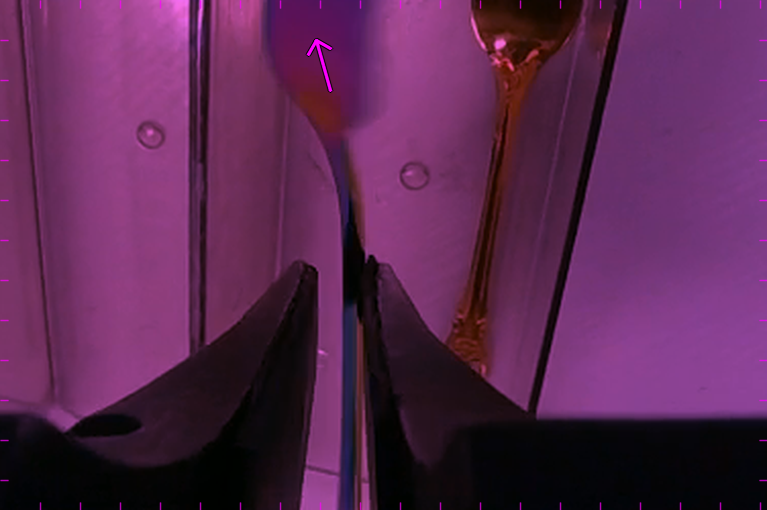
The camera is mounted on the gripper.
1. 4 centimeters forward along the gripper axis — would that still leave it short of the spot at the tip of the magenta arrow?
Yep.
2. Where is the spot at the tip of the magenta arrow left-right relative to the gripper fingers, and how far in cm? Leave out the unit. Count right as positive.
-0.9
